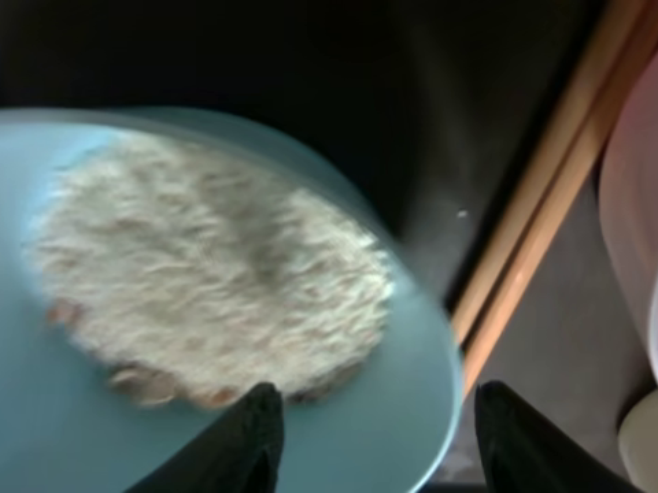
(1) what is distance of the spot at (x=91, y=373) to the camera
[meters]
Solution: The camera is 0.130 meters from the spot at (x=91, y=373).
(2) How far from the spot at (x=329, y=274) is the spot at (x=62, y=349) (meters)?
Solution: Approximately 0.076 meters.
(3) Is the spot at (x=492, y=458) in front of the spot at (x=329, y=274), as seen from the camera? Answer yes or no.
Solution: yes
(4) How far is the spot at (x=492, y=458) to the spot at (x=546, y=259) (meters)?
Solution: My estimate is 0.063 meters.
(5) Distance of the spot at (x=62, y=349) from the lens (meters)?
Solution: It's about 0.128 meters away.
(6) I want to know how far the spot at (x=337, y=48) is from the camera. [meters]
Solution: About 0.096 meters from the camera.
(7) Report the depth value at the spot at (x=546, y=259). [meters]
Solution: 0.122 meters.
